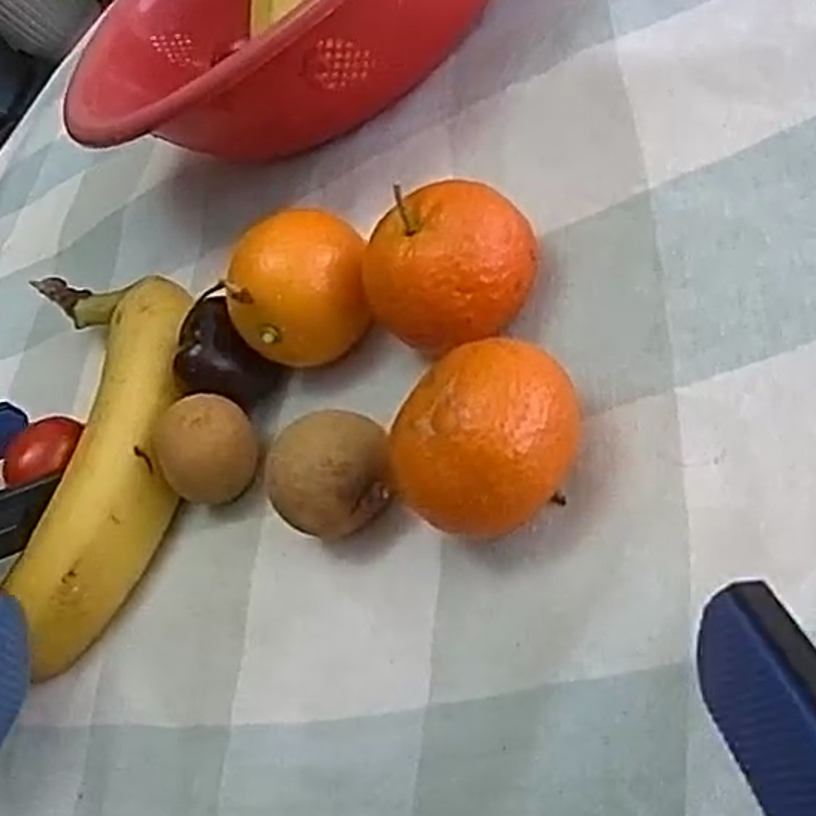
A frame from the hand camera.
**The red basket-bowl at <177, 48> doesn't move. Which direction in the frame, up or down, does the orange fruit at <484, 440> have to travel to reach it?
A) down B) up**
B)

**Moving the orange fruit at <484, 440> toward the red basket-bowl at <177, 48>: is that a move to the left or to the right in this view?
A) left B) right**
A)

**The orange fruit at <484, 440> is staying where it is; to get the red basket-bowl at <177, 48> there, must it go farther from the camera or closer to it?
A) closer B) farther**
A)

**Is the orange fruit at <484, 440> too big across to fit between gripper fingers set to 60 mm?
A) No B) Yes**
A)

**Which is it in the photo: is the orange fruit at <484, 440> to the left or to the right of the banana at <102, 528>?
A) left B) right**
B)

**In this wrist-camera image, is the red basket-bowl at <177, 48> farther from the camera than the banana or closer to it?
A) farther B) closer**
A)

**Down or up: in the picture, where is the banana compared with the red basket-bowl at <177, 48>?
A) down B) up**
A)

